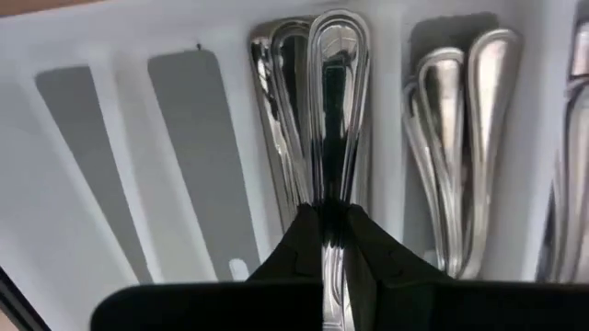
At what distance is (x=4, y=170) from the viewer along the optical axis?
15.4cm

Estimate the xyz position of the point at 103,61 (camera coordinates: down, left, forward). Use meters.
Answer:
(-0.045, 0.082, 0.126)

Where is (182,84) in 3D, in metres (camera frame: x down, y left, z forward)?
(-0.036, 0.049, 0.129)

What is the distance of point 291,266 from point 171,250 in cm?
13.5

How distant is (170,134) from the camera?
0.141 m

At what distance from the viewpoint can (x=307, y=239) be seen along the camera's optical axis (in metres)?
0.077

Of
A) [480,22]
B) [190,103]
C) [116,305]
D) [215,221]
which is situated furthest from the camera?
[215,221]

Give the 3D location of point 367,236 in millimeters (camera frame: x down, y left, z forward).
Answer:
(19, -19, 80)

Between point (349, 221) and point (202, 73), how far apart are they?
0.286 feet

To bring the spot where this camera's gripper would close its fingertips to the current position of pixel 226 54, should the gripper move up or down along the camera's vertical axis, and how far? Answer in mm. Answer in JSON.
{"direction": "up", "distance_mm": 65}

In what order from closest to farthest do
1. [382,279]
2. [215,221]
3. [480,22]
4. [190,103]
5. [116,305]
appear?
[116,305]
[382,279]
[480,22]
[190,103]
[215,221]

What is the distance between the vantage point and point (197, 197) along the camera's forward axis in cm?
15.7

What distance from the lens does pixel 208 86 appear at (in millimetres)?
129

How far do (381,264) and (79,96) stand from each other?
147mm

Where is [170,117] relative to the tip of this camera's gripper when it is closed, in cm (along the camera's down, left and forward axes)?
(-4.1, 6.8, 2.8)

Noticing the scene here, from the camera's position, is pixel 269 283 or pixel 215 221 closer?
pixel 269 283

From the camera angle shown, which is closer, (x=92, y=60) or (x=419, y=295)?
(x=419, y=295)

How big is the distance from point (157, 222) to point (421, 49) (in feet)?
0.511

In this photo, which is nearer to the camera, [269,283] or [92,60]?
[269,283]

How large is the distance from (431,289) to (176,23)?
12.5cm

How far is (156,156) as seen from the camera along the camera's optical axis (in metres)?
0.147

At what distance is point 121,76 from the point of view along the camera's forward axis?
0.129 meters

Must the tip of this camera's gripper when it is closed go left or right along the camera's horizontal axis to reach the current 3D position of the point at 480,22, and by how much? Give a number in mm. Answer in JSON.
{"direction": "right", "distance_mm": 59}

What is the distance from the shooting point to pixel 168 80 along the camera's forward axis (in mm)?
129

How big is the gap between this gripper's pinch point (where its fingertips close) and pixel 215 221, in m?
0.078

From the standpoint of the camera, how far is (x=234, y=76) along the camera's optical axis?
126 millimetres
